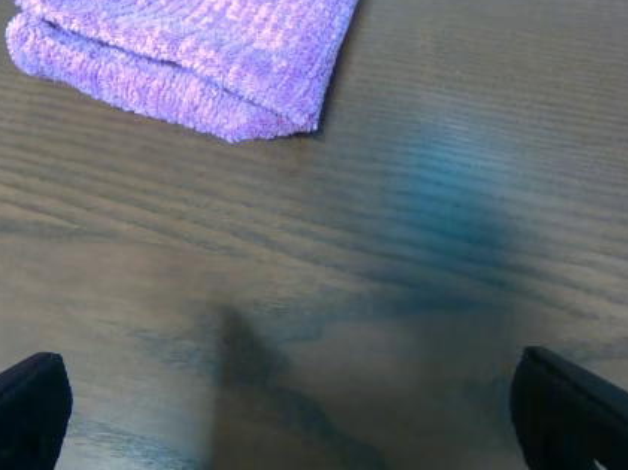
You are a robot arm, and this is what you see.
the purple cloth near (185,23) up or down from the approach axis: up
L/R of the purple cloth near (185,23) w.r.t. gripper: left
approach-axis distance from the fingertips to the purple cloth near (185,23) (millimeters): 156
